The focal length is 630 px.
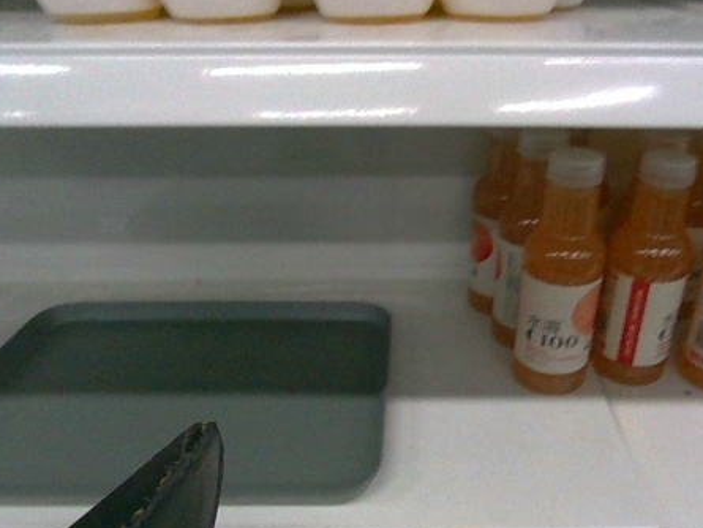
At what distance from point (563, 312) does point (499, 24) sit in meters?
0.24

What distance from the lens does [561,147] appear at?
485 mm

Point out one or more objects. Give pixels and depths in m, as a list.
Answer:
- tray (199,403): 0.524 m

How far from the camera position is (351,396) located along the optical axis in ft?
1.70

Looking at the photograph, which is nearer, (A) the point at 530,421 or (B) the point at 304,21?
(B) the point at 304,21

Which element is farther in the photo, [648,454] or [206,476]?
[648,454]

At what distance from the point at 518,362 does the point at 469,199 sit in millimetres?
193

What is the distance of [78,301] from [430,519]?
0.46 m

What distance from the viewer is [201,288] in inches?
27.51

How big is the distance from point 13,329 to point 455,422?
1.458ft

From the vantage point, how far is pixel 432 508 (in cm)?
41.1

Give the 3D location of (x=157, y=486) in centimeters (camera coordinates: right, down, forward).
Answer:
(-2.5, 2.9, 8.3)

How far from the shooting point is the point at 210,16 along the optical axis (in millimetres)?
335

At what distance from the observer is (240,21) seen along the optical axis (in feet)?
1.10

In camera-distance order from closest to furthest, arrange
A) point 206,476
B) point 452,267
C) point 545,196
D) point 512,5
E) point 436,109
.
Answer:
1. point 206,476
2. point 436,109
3. point 512,5
4. point 545,196
5. point 452,267

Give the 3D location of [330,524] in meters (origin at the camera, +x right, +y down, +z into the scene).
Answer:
(-0.013, 0.168, 0.404)

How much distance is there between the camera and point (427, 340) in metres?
0.59

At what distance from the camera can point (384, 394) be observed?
510 mm
